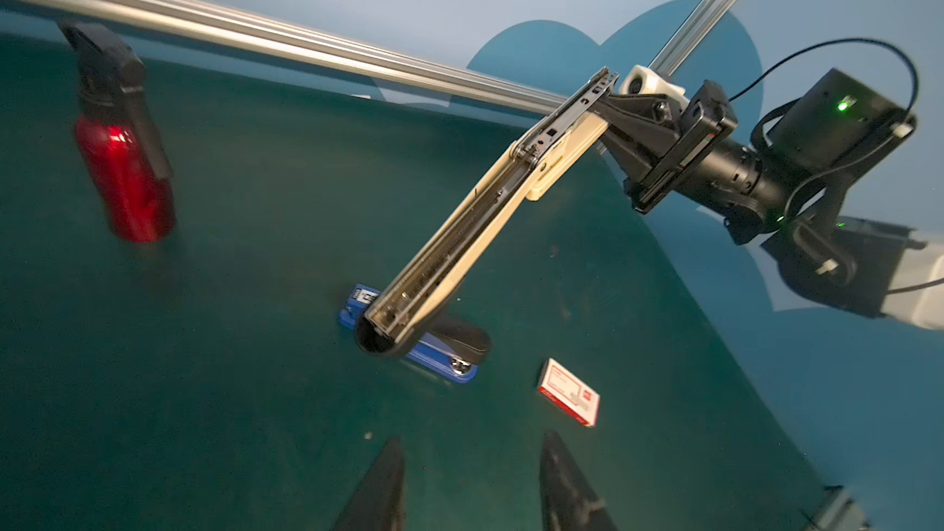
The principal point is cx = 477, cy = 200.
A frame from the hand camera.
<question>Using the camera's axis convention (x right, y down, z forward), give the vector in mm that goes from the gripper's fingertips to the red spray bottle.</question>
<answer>(-249, -97, 171)</answer>
